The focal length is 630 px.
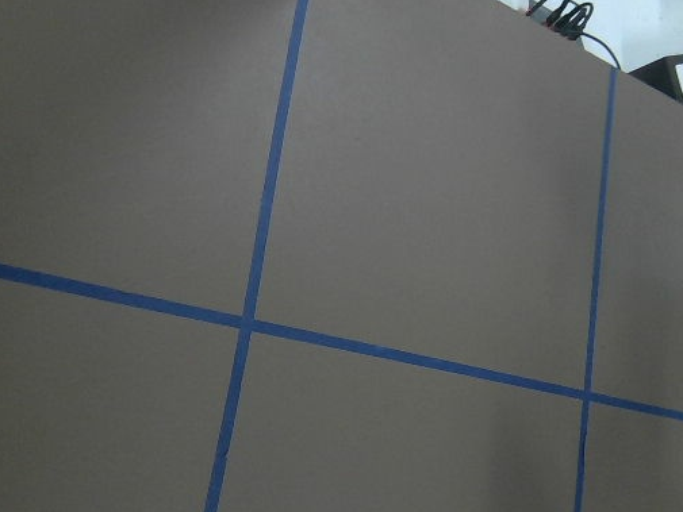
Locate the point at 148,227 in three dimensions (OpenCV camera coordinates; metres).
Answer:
(-0.145, -0.021, 0.472)

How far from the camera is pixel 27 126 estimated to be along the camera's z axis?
1.448ft

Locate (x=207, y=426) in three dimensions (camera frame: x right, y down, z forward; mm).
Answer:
(-102, 130, 472)

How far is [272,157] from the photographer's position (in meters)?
0.53

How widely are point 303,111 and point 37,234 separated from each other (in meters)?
0.24

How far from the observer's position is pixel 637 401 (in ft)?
2.32

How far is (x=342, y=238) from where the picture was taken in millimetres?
552

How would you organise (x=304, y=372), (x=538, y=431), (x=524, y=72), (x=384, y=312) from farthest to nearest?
(x=524, y=72)
(x=538, y=431)
(x=384, y=312)
(x=304, y=372)

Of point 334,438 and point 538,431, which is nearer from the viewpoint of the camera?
point 334,438

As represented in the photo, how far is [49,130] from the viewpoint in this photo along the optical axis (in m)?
0.45

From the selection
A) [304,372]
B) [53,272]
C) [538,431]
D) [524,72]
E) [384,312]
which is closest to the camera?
[53,272]

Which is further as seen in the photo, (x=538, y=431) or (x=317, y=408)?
(x=538, y=431)

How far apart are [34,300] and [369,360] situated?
10.66 inches

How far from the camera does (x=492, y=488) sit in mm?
593

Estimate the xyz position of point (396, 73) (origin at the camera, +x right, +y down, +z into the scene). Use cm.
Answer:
(5.3, -17.3, 60.3)

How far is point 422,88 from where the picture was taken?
2.022 ft

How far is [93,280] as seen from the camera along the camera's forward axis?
448mm

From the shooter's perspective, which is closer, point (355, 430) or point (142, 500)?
point (142, 500)

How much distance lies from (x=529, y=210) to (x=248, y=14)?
13.46 inches

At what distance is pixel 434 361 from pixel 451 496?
124mm

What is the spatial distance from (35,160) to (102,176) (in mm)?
45

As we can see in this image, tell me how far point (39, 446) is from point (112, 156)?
8.31 inches

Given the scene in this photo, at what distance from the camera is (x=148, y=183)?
0.48 metres
